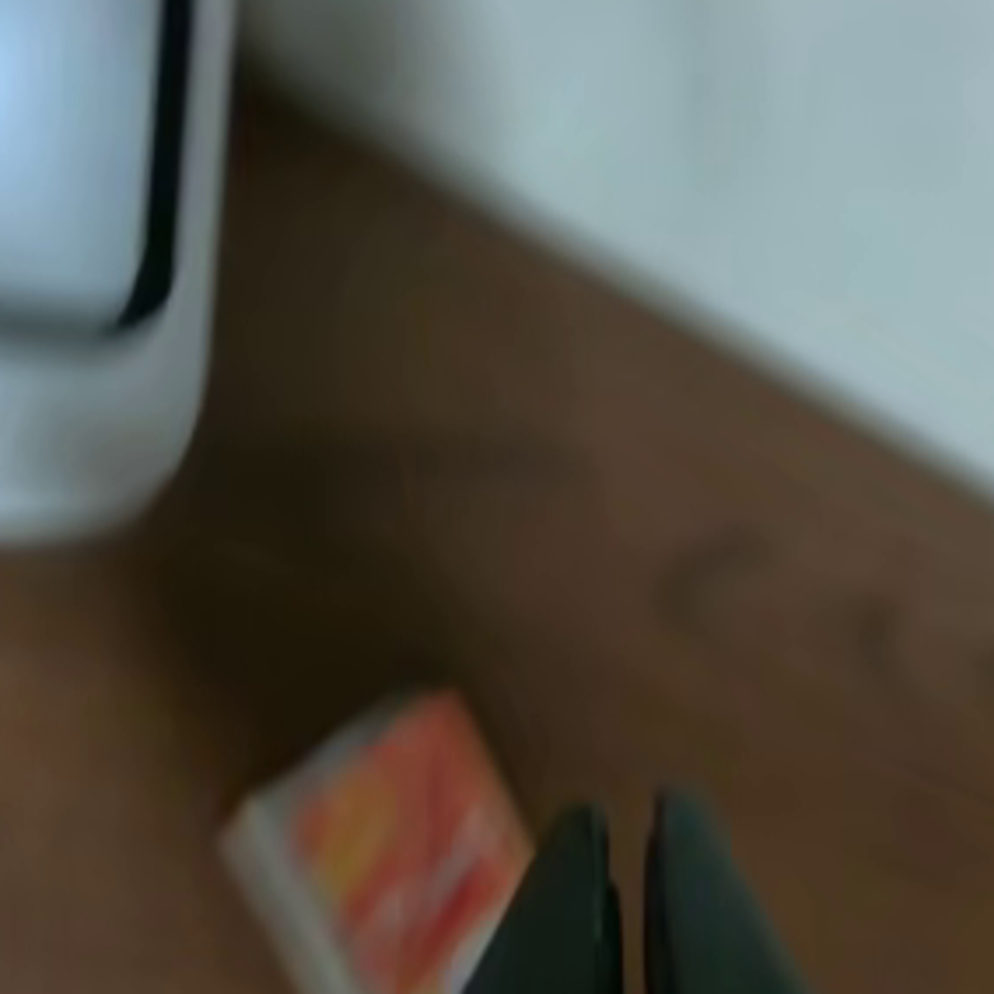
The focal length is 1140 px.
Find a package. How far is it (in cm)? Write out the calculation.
Location: (376, 848)
Endpoints: (280, 958), (518, 824)
Apparent span = √((518 − 280)² + (958 − 824)²) = 273 px
True span ≈ 6.6 cm
Distance from the camera = focal length × true span ÷ apparent span = 1140 × 6.6 ÷ 273 = 27.6 cm
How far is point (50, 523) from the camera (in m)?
0.243
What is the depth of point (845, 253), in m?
0.342
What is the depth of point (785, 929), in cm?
36.3
